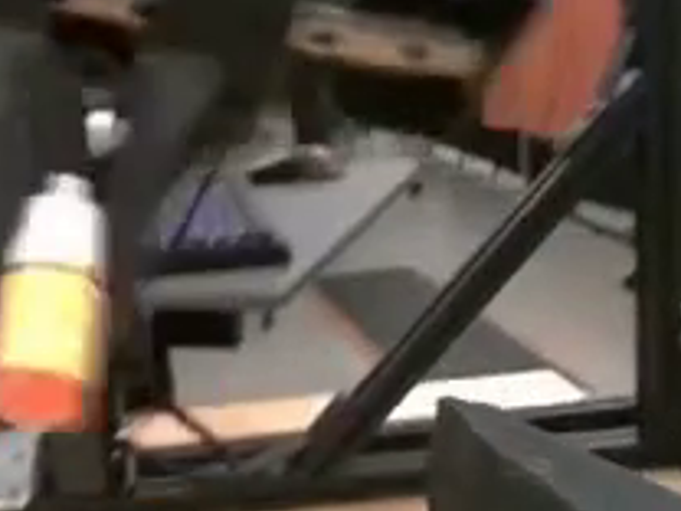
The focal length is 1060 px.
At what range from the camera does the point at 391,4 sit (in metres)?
0.229

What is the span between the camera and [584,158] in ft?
2.118

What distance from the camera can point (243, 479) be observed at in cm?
63.8

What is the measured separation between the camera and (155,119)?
0.196 m

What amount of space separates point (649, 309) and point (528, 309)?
2.815 meters

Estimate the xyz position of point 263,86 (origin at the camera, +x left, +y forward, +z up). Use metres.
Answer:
(0.016, 0.212, 0.033)

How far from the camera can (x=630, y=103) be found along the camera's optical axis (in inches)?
25.32

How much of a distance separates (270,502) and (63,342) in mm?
498

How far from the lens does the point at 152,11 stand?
0.214 m

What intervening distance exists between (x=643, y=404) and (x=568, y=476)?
0.625 meters

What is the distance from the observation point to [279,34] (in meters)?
0.207

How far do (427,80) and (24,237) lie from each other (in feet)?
0.347

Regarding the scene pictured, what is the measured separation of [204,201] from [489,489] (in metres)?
0.961

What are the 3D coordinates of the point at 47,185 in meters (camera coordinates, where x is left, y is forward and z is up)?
(0.053, 0.186, 0.013)

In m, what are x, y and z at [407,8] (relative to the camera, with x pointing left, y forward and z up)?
(-0.013, 0.230, 0.052)

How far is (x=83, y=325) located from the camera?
171 mm

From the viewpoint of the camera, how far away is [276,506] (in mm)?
644
